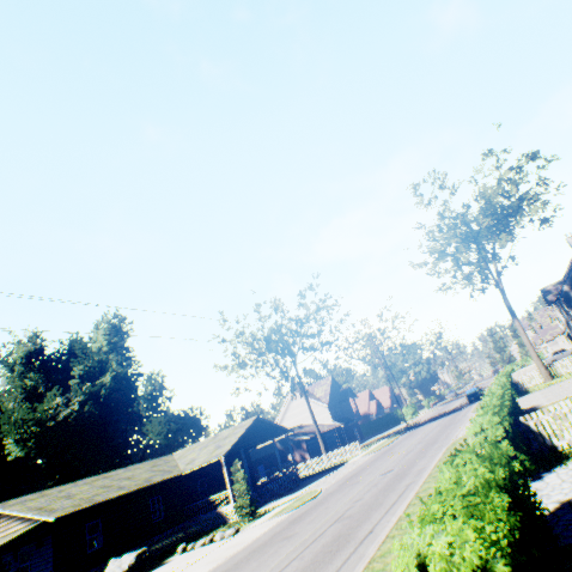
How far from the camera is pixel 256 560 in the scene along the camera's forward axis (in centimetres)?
1548

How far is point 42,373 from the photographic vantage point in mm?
50637

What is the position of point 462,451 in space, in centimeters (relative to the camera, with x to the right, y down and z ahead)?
(363, 332, 781)

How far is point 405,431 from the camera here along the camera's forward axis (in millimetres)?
45315

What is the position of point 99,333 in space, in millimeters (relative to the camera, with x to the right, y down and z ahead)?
(-22715, 5450, 51222)

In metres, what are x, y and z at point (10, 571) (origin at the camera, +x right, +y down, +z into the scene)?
(-16.47, 17.08, 27.11)

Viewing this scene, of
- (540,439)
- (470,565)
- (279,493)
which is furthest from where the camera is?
(279,493)

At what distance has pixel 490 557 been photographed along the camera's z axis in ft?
12.1

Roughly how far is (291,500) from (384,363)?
52.6 metres

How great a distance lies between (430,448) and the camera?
24.5m

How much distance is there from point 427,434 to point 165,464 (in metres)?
22.9

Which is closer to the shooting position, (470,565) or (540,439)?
(470,565)

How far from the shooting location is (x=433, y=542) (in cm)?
408

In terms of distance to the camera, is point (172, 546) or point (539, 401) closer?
point (539, 401)

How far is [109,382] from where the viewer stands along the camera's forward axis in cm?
4867

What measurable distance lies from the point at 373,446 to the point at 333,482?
1580 cm

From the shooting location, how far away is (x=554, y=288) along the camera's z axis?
45.4 metres

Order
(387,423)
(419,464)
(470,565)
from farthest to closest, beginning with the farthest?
1. (387,423)
2. (419,464)
3. (470,565)

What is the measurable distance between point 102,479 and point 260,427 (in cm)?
1292

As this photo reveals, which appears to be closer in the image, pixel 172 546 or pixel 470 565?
pixel 470 565

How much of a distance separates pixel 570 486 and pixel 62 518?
28464mm

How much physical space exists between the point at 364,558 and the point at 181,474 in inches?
1030

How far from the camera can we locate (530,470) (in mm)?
10471
